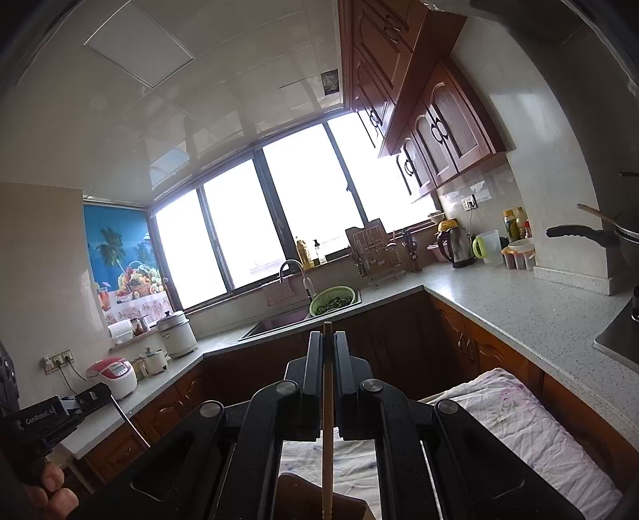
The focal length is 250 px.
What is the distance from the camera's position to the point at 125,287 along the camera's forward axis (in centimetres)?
158.6

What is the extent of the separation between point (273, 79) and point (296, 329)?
1.568 meters

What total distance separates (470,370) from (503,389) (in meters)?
0.526

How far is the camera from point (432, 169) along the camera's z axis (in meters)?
1.153

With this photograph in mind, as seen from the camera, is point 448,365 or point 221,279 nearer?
point 448,365

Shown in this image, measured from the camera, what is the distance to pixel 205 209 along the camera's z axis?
2.100 meters

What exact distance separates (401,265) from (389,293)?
0.382 metres

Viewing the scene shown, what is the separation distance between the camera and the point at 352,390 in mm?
79

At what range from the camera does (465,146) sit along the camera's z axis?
0.771 m

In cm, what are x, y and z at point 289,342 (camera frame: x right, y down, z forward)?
(-19.6, 38.1, 134.4)

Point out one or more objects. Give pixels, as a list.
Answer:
- wooden chopstick (328, 432)

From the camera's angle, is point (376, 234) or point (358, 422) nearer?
point (358, 422)

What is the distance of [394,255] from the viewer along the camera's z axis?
160.8cm

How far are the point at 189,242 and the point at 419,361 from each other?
2.232 metres

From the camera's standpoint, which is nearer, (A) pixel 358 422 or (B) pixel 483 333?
(A) pixel 358 422

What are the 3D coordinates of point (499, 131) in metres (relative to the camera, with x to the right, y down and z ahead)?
(0.593, -0.485, 0.568)

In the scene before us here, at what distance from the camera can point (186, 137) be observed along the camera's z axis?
1.414 metres

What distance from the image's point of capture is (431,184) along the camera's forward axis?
4.137ft
